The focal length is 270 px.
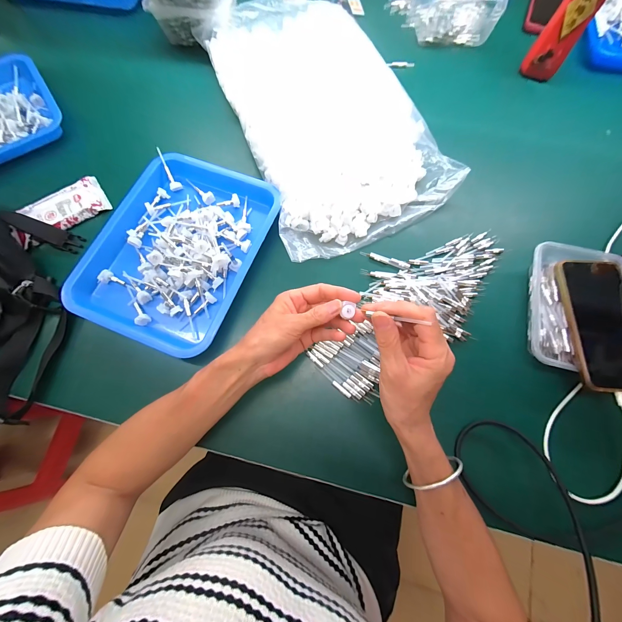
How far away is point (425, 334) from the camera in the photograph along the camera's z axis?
232mm

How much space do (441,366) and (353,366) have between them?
139 mm

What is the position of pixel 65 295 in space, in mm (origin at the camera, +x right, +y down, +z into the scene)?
(-329, -20, 360)

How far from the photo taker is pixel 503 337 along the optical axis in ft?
1.252

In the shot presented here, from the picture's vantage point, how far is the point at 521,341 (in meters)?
0.376

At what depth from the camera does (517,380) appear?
365 mm

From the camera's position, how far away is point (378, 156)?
1.481 feet

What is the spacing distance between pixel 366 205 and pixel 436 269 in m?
0.145

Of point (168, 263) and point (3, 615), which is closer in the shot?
point (3, 615)

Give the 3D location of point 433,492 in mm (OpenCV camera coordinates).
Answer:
(121, 179, 265)

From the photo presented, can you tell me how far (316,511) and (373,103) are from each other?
67.5 cm

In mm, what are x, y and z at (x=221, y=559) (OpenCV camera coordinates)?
(-85, 235, 254)

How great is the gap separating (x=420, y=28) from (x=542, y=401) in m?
0.714

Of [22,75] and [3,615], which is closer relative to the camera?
[3,615]

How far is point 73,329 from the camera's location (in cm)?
37.1

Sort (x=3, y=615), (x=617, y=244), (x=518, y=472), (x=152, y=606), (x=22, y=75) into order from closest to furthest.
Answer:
1. (x=3, y=615)
2. (x=152, y=606)
3. (x=518, y=472)
4. (x=617, y=244)
5. (x=22, y=75)

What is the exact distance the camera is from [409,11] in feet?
1.890

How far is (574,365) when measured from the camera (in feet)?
1.075

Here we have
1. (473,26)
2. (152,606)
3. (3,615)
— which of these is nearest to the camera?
(3,615)

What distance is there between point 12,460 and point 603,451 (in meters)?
1.626

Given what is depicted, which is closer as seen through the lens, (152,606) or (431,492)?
(152,606)

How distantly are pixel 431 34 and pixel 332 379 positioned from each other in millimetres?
702

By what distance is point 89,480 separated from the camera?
10.47 inches
